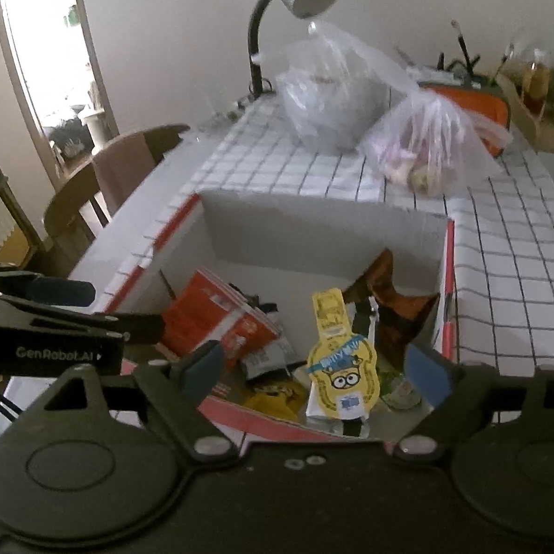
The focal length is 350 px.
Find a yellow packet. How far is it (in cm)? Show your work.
Location: (341, 365)
Opposite edges: (308, 357), (374, 350)
Span in pixels = √((374 - 308)² + (357 - 350)²) = 66 px
True span ≈ 5.1 cm
Distance = focal length · true span / span in pixels = 350 · 5.1 / 66 = 27.0 cm
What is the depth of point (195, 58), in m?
0.87
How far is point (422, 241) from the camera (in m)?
0.34
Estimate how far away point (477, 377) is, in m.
0.08
